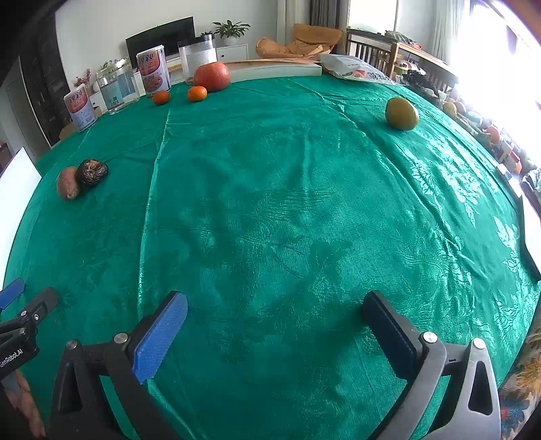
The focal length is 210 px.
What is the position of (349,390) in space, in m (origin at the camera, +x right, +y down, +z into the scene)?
(0.039, 0.083, 0.081)

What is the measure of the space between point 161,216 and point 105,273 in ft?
0.21

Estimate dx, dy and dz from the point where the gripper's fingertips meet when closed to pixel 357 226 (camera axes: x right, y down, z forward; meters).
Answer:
(0.057, -0.041, 0.008)

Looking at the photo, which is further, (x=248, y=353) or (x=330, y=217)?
(x=330, y=217)

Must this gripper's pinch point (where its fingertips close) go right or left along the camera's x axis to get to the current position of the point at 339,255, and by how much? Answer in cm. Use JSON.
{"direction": "right", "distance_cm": 4.0}

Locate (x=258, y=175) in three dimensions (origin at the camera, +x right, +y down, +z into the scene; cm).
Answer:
(-1.3, -4.7, 16.5)

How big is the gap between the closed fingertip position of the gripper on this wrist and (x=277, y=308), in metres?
0.02

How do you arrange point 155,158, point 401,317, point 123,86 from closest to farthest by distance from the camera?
point 401,317 < point 155,158 < point 123,86

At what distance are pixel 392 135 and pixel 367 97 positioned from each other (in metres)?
0.15

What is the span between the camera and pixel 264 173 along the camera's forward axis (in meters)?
0.17

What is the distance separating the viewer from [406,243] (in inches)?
5.09

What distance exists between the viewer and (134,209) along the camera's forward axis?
0.490 feet

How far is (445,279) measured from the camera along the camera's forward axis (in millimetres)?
112

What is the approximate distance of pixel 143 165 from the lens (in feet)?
0.60

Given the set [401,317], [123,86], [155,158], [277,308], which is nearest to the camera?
[401,317]

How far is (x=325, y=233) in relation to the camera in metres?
0.14

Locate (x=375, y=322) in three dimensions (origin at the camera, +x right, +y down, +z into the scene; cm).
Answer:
(5.1, 4.5, 8.9)

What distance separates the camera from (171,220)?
0.14 meters

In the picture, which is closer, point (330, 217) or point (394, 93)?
point (330, 217)

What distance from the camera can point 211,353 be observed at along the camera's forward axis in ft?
0.31

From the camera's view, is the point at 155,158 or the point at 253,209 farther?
the point at 155,158

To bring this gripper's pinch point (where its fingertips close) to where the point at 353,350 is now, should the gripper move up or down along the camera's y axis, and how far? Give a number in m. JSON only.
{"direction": "down", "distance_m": 0.027}

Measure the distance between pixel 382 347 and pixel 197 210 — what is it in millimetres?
146

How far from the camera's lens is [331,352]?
0.09 m

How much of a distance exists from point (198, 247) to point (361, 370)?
0.12 metres

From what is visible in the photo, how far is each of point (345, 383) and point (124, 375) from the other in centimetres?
10.1

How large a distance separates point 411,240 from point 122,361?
0.591ft
